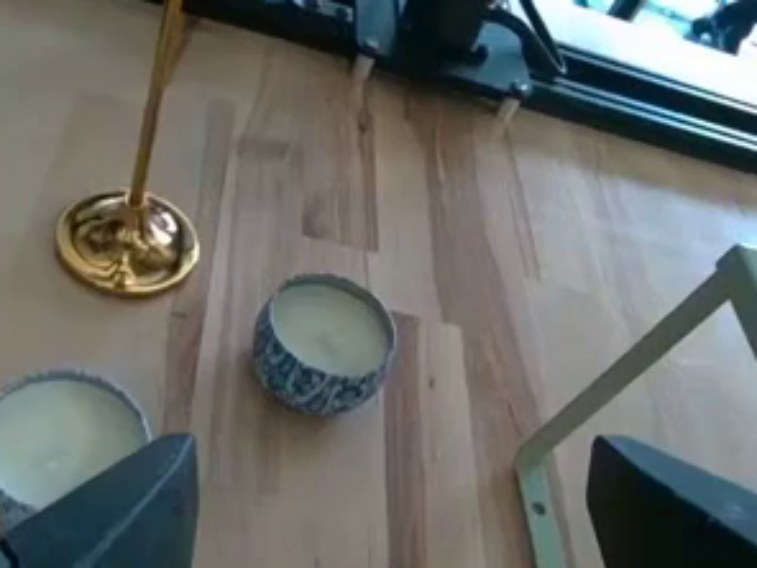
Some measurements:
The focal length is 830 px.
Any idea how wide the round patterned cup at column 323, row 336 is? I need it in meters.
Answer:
I'd say 0.062 m.
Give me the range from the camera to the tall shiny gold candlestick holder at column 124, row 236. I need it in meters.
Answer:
0.384 m, roughly.
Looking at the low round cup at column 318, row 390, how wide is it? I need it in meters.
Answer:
My estimate is 0.057 m.
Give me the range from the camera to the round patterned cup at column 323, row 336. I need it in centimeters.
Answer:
It's about 36.0 cm away.
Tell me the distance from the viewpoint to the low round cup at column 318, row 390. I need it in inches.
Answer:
Approximately 13.7 in.
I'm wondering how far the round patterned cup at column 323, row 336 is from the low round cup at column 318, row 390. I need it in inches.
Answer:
Estimated: 1.0 in.
